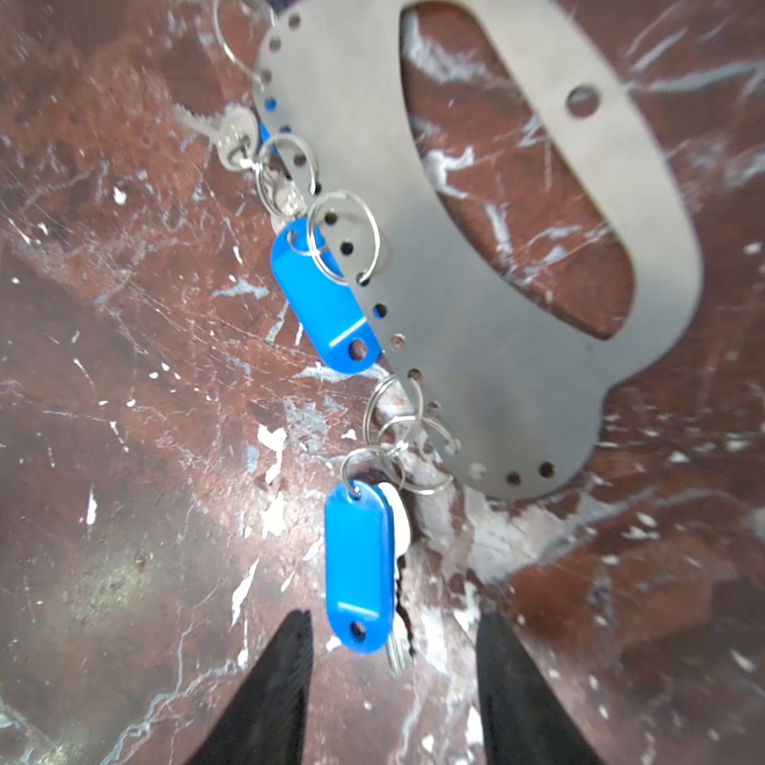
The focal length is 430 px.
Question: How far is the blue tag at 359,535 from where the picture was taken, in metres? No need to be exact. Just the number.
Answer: 0.12

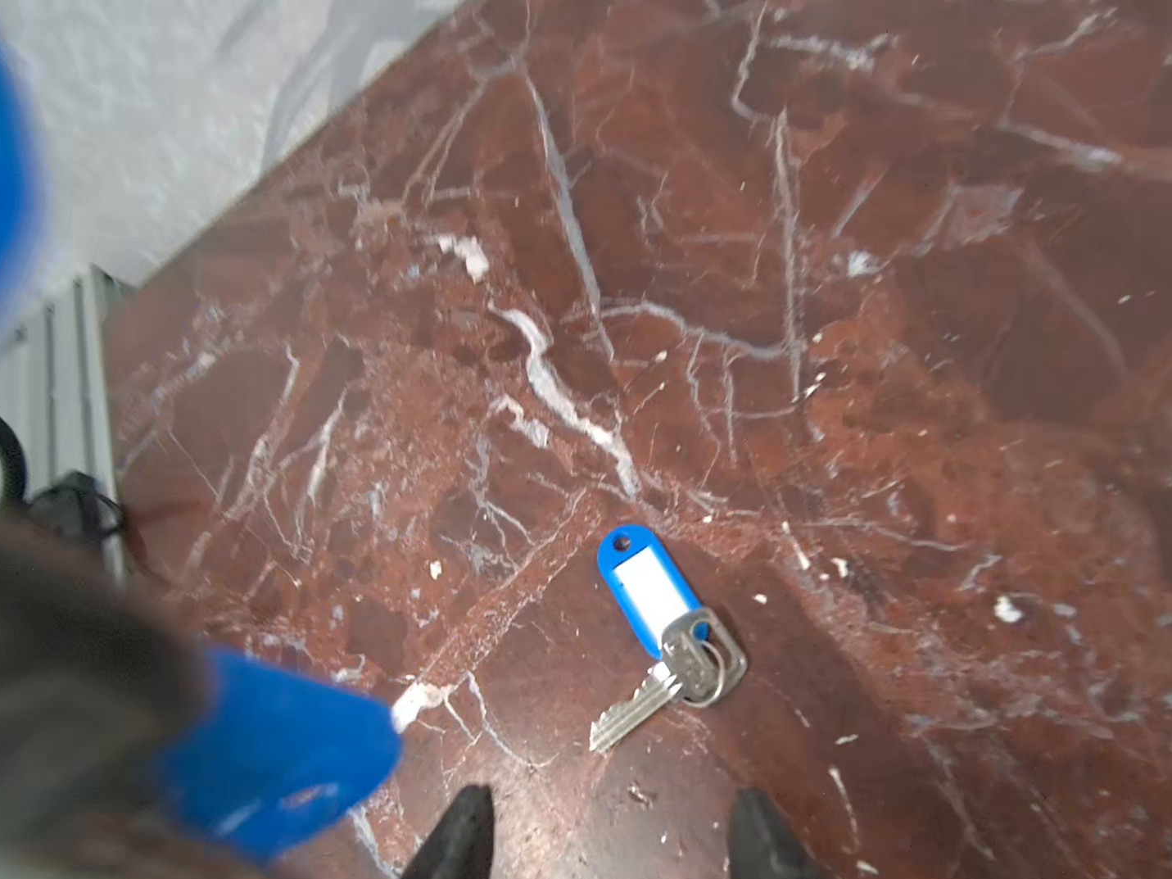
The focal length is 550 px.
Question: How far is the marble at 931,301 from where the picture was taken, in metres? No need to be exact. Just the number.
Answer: 0.19

